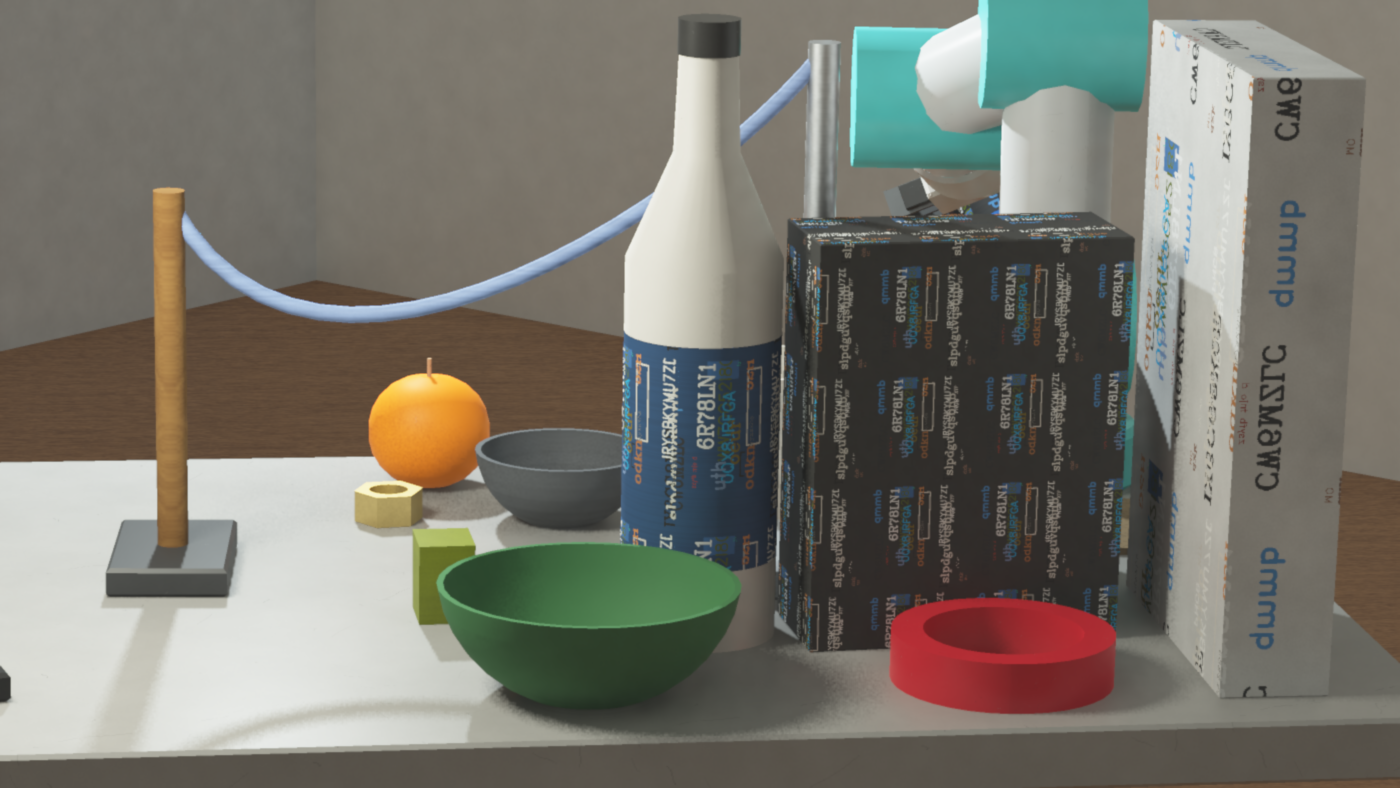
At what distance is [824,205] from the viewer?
1.915 m

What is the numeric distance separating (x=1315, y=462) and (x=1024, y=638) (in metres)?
0.172

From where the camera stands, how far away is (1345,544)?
4986mm

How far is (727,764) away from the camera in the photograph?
1.711m

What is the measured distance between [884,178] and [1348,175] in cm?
402.3

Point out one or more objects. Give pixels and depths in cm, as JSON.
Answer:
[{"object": "box", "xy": [951, 417], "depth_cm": 182.1}, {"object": "bowl", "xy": [588, 599], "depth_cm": 182.2}]

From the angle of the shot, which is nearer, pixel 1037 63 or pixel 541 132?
pixel 1037 63

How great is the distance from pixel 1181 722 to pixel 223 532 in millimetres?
522

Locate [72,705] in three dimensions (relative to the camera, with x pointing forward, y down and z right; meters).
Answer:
(1.733, 0.142, -0.285)

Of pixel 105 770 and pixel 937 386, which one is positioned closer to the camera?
pixel 105 770

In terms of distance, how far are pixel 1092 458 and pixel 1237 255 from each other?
15.1cm

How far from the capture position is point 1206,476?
1795 mm

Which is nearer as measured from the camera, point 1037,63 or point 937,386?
point 937,386

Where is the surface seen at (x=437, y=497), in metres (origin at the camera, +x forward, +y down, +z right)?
(2.098, 0.057, -0.144)

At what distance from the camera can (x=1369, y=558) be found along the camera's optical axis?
4923mm

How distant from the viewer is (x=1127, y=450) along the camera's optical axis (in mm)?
2131

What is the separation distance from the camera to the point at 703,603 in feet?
5.890

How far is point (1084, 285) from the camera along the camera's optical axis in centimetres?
182.0
